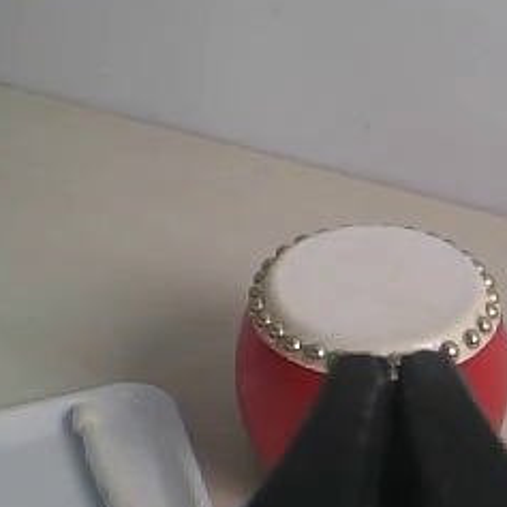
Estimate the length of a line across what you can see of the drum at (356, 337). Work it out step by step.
Real span ≈ 13.0 cm
Edges: (238, 357), (501, 313)
Span in the image = √((501 - 238)² + (357 - 313)²) = 267 px
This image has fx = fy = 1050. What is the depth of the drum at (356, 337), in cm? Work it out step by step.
Distance from the camera = focal length · real span / span in the image = 1050 · 13.0 / 267 = 51.1 cm
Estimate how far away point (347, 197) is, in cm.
78.8
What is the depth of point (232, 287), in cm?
67.8
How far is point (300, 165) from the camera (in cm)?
83.0
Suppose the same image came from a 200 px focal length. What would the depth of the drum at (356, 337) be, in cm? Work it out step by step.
Distance from the camera = focal length · real span / span in the image = 200 · 13.0 / 267 = 9.7 cm
